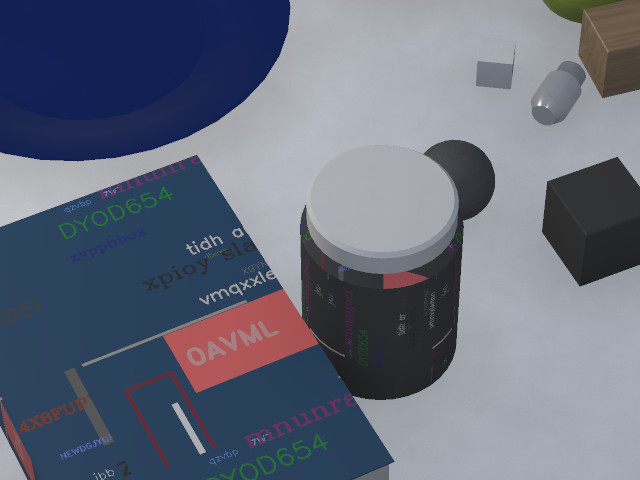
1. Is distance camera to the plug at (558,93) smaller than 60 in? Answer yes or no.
yes
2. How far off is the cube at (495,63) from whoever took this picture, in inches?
47.3 in
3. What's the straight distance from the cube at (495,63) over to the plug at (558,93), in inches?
1.6 in
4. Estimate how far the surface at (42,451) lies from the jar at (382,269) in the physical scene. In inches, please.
7.1 in
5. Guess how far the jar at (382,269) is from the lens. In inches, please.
39.3 in
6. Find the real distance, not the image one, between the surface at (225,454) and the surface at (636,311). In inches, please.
9.3 in
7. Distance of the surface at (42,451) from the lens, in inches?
39.9 in
